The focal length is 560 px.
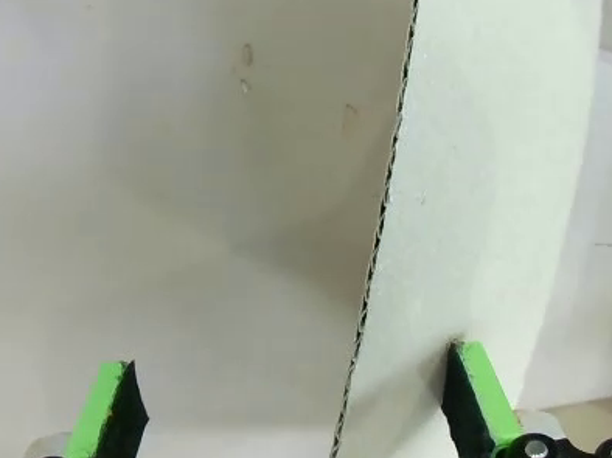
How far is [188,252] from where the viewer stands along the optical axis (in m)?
0.27

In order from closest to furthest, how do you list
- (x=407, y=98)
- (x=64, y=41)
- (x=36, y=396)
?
(x=407, y=98), (x=64, y=41), (x=36, y=396)

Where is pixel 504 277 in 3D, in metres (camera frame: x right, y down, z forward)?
(0.056, 0.014, 0.154)

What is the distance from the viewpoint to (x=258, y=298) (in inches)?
11.10

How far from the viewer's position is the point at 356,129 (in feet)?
0.90

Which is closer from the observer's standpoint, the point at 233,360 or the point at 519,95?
the point at 519,95

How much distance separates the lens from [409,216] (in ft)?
0.40

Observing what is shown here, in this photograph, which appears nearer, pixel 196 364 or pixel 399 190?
pixel 399 190

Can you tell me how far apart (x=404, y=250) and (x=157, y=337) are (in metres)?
0.18

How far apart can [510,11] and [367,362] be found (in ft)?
0.30

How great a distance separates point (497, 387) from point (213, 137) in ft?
0.58

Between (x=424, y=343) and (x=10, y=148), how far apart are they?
19.7cm

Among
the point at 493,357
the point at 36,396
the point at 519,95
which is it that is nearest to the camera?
the point at 519,95

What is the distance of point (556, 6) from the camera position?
14.2 cm

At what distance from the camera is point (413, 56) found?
4.39 inches

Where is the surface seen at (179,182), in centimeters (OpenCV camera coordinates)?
(-5.8, -2.1, 25.5)

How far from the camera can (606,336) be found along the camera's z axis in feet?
1.21

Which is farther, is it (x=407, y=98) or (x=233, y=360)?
(x=233, y=360)

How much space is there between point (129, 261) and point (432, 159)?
0.586 ft

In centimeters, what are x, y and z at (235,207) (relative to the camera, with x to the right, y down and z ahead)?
(-3.3, -1.0, 26.6)

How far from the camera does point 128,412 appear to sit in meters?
0.13

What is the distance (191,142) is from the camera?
251 mm

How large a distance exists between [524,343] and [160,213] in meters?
0.17
